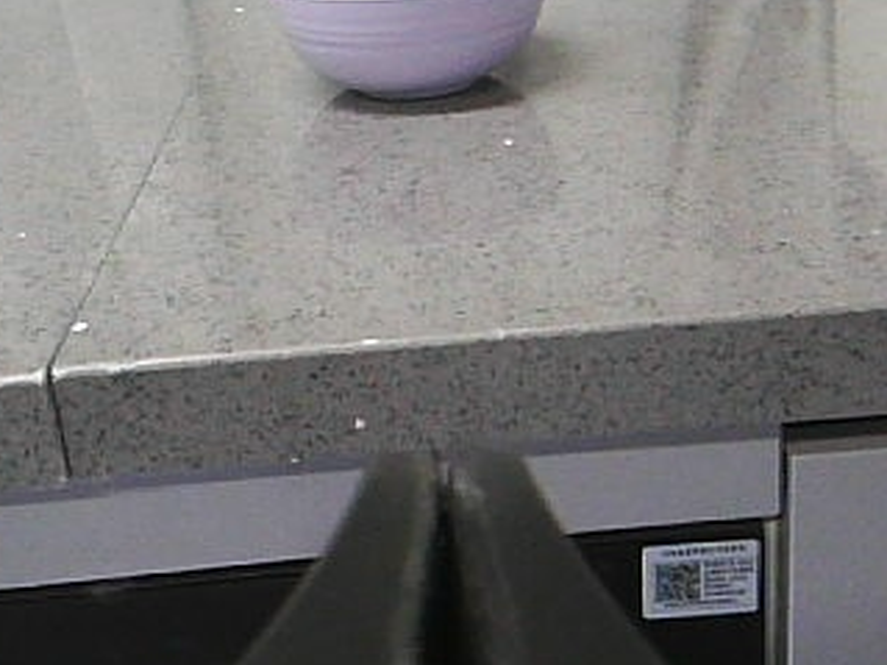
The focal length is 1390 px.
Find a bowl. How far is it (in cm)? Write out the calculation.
Location: (412, 15)
Edge pixels: (280, 20), (539, 9)
Size in the image = √((539 − 280)² + (20 − 9)²) = 259 px
Actual size ≈ 11.3 cm
Distance from the camera = focal length × actual size ÷ size in the image = 1390 × 11.3 ÷ 259 = 60.6 cm
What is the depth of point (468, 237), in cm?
48.4
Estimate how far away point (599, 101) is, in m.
0.609
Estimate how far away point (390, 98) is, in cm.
62.6
